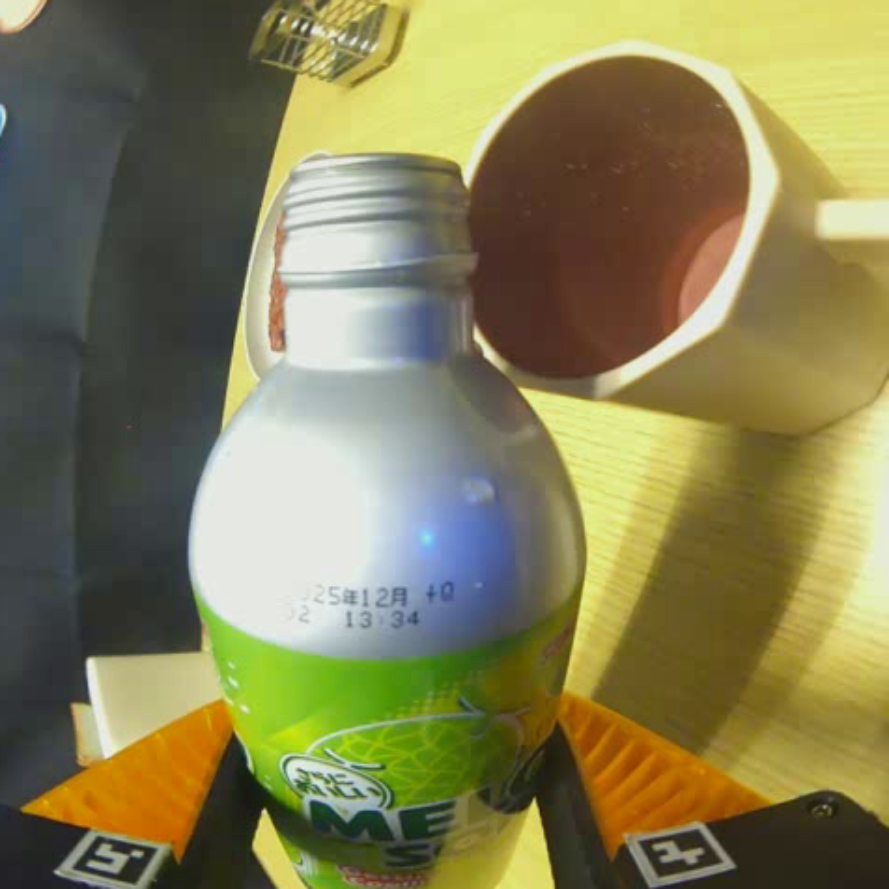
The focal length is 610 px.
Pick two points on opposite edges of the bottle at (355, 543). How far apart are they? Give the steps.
Physical span ≈ 6.0 cm
Edge pixels: (195, 589), (571, 482)
Span in the image = √((571 − 195)² + (589 − 482)²) = 391 px
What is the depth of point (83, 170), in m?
0.594
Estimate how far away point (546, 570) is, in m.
0.085
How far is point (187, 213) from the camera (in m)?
0.668
